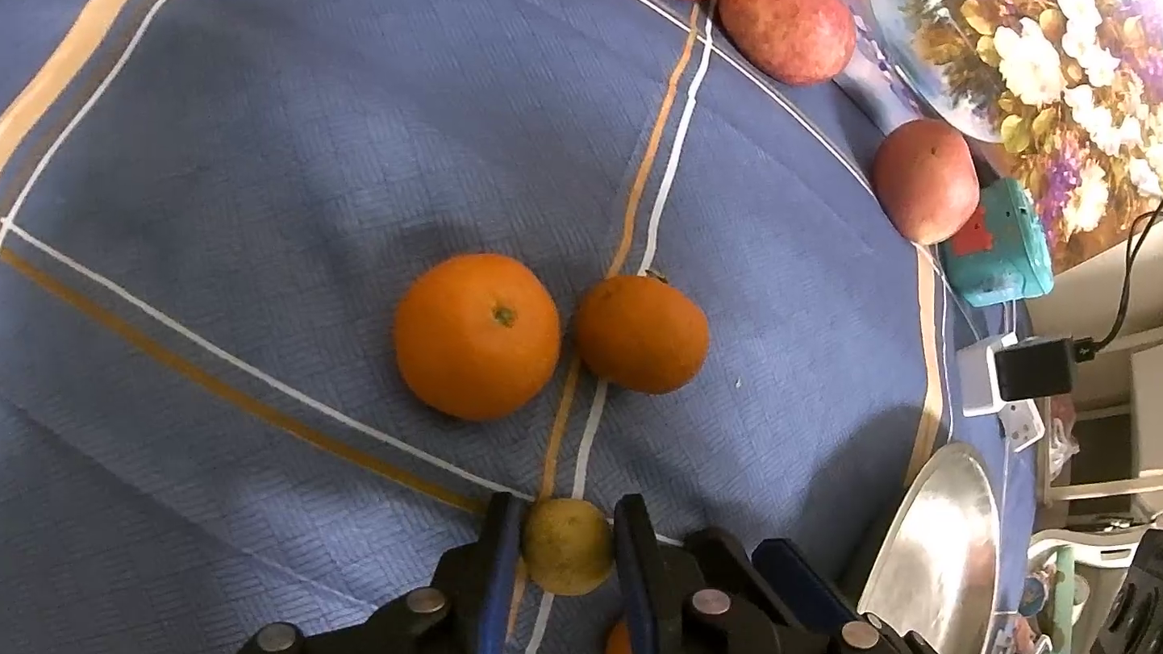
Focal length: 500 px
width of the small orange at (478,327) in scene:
1.5 inches
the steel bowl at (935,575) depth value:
9.1 inches
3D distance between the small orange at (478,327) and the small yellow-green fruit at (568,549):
2.2 inches
